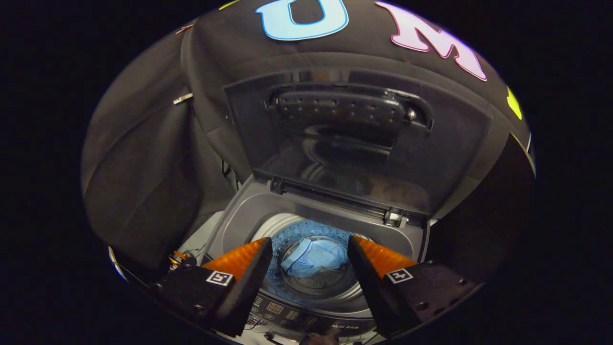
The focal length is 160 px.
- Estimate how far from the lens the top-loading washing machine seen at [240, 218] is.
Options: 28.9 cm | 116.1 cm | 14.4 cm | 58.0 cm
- 28.9 cm
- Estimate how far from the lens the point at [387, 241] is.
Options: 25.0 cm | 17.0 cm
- 25.0 cm
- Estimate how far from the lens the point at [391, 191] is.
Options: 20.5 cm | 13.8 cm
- 20.5 cm
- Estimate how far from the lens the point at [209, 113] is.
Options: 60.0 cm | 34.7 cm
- 60.0 cm
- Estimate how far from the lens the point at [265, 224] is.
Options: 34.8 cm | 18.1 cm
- 34.8 cm
